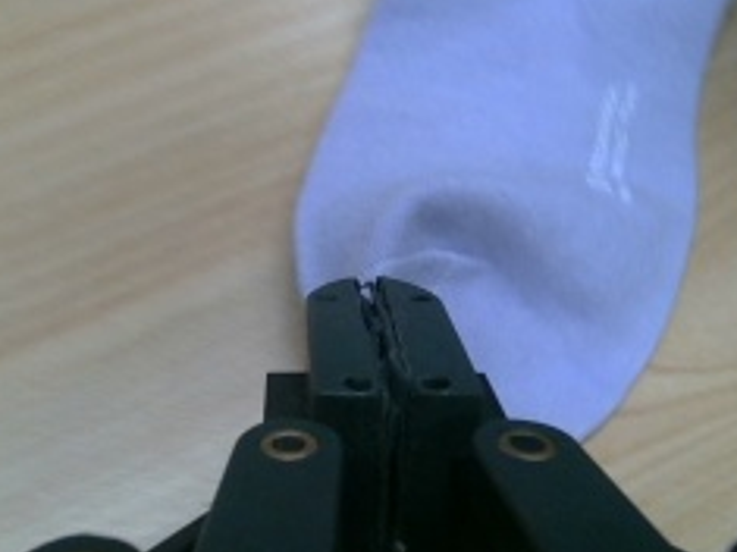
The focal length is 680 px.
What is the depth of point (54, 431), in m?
0.12
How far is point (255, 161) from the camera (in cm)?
15.1
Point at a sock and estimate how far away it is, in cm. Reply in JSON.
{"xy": [500, 189], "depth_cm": 13.1}
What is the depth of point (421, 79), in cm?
16.0
